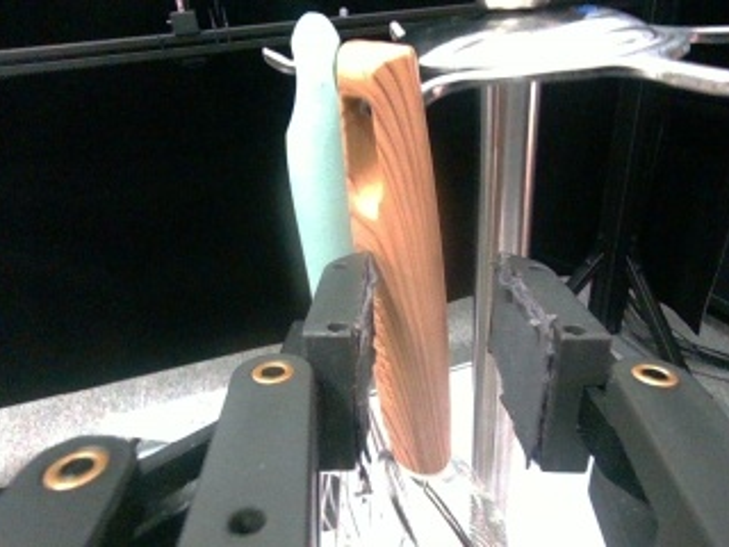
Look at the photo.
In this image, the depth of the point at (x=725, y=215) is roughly 1.19 m.
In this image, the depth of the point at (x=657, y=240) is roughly 1.40 m.
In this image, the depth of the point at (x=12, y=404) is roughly 1.35 m.
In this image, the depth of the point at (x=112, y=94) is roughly 1.06 m.
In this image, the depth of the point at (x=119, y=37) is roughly 0.97 m.
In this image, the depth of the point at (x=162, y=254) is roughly 1.27 m.
